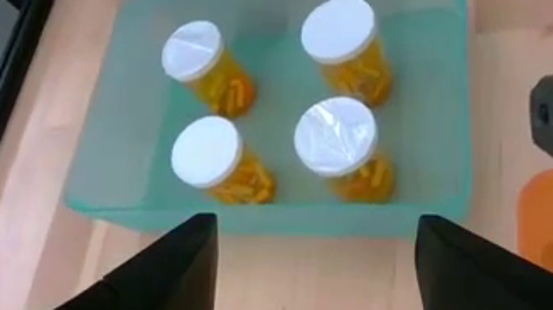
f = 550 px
Along the tool axis, the green tray seen at (278,98) sits beyond the tool tip by thirty centimetres.
